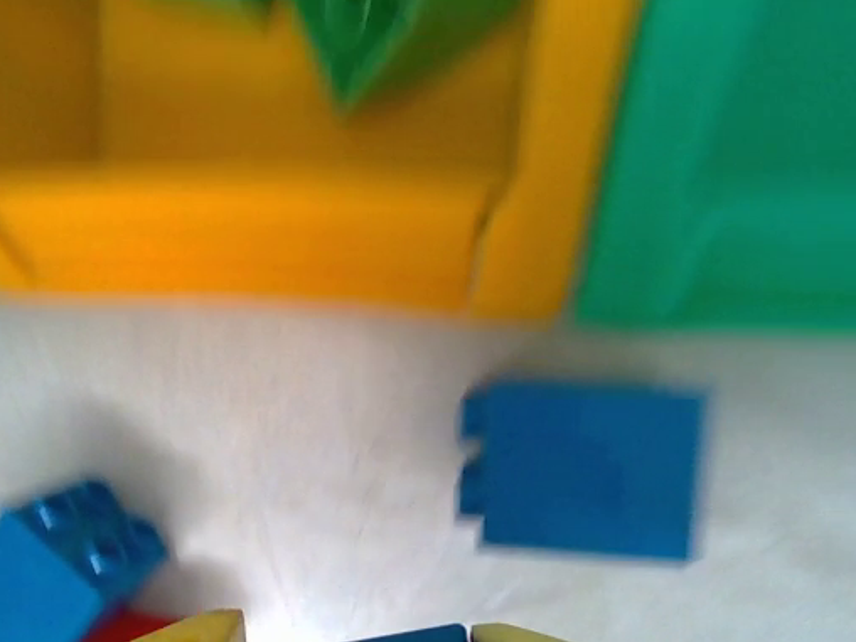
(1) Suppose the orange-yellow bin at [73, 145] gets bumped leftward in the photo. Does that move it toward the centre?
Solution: no
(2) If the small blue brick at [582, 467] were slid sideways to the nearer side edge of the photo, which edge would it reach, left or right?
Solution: right
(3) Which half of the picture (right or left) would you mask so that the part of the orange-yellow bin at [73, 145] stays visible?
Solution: right
